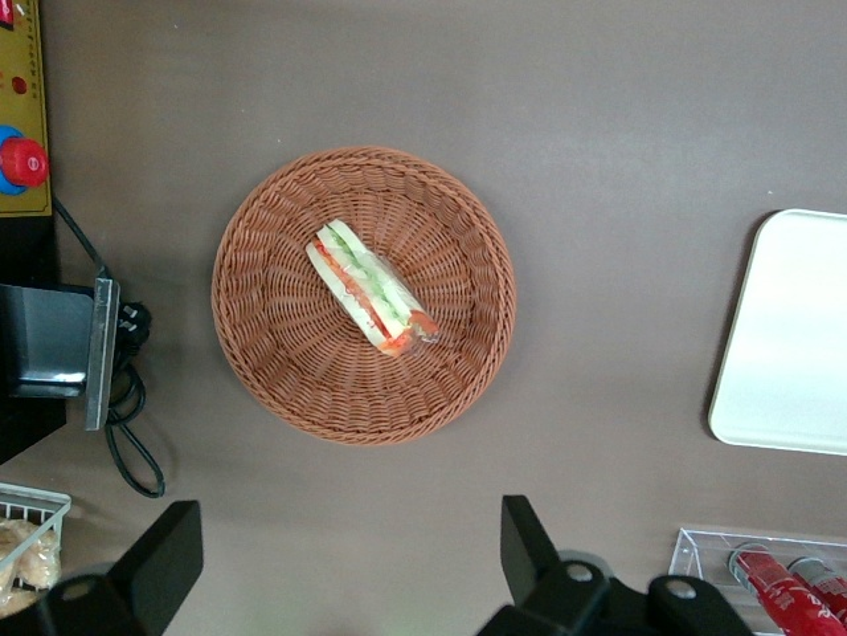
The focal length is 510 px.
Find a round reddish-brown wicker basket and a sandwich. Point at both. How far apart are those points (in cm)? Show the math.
Round reddish-brown wicker basket: at (266, 331), depth: about 54.0 cm
Sandwich: at (372, 288), depth: about 44.2 cm
Gap in the image plane: about 12.8 cm
Depth gap = 54.0 - 44.2 = 9.8 cm
Distance = sqrt(gap in the image plane^2 + depth gap^2) = sqrt(12.8^2 + 9.8^2) = 16.1 cm
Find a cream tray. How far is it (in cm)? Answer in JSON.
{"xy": [789, 331], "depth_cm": 56.2}
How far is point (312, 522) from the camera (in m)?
0.613
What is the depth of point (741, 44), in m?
0.497
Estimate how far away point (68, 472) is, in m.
0.598
